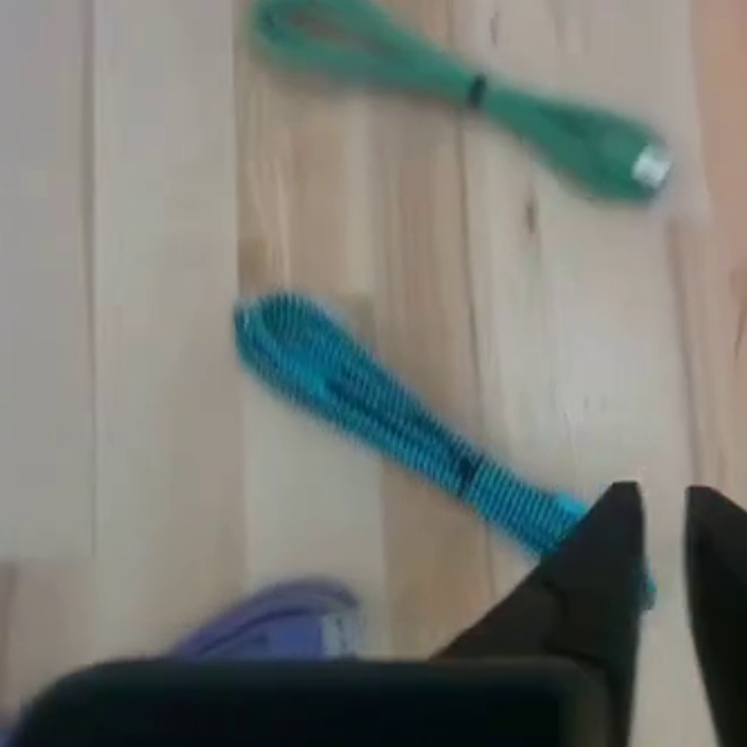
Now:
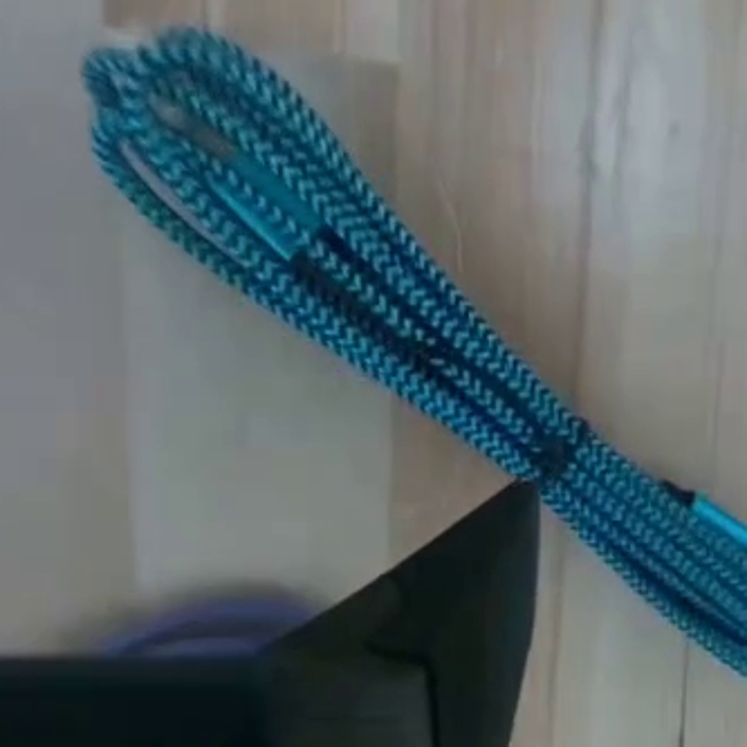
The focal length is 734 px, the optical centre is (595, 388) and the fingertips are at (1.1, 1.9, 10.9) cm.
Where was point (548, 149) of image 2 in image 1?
[451, 319]
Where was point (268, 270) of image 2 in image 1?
[315, 388]
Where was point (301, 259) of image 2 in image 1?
[331, 381]
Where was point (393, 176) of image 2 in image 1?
[375, 343]
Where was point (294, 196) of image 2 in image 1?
[329, 356]
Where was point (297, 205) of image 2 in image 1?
[331, 360]
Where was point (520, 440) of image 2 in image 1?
[447, 462]
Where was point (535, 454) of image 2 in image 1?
[455, 470]
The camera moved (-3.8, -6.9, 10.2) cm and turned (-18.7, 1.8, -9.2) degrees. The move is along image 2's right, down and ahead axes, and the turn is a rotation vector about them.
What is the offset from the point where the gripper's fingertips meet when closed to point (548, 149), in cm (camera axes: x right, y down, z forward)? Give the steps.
In image 1: (451, 319)
Lens distortion: small
With the camera's turn undone = (451, 319) rotated by (18.7, -1.8, 9.2) degrees = (447, 32)
Disparity in y = 32 - 149 = -117 px
Pixels from centre = 32 - 388 = -356 px
Depth = (focal length · move down - pixels from centre · move ahead) / disparity = (734 · (-6.9) - (-356) · 10.2) / (-117) = (-5064.6 - (-3631.2)) / (-117) = -1433.4 / (-117) = 12.3 cm
Right of the camera = (x - centre x) · depth / focal length = (548 - 595) · 12.3 / 734 = -0.8 cm
Down from the camera = (y - centre y) · depth / focal length = (149 - 388) · 12.3 / 734 = -4.0 cm
From the fingertips = (right, down, depth) - fingertips = (-0.8, -4.0, 12.3) - (1.1, 1.9, 10.9) = (-1.9, -5.9, 1.4) cm
Between the fingers? no
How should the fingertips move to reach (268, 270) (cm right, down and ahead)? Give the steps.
In image 1: (315, 388)
Lens distortion: small
With the camera's turn undone = (315, 388) rotated by (18.7, -1.8, 9.2) degrees = (293, 87)
Disparity in y = 87 - 270 = -183 px
Pixels from centre = 87 - 388 = -301 px
Depth = (focal length · move down - pixels from centre · move ahead) / disparity = (734 · (-6.9) - (-301) · 10.2) / (-183) = (-5064.6 - (-3070.2)) / (-183) = -1994.4 / (-183) = 10.9 cm
Right of the camera = (x - centre x) · depth / focal length = (268 - 595) · 10.9 / 734 = -4.9 cm
Down from the camera = (y - centre y) · depth / focal length = (270 - 388) · 10.9 / 734 = -1.8 cm
From the fingertips = (right, down, depth) - fingertips = (-4.9, -1.8, 10.9) - (1.1, 1.9, 10.9) = (-6.0, -3.7, 0.0) cm
Between the fingers? no
